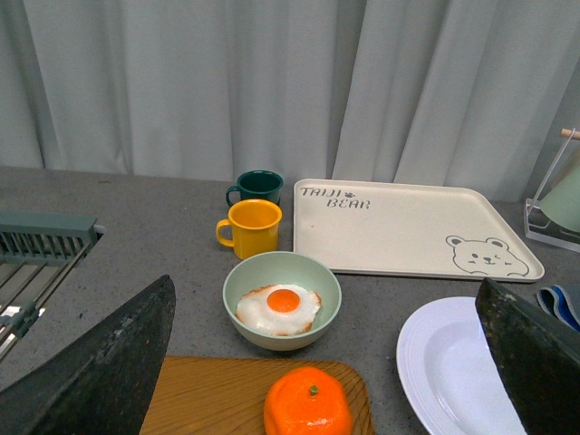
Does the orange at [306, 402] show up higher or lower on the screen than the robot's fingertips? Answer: lower
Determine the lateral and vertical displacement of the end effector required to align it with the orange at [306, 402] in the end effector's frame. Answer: right 0.4 cm, then down 20.4 cm
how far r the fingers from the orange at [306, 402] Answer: 22.7 cm
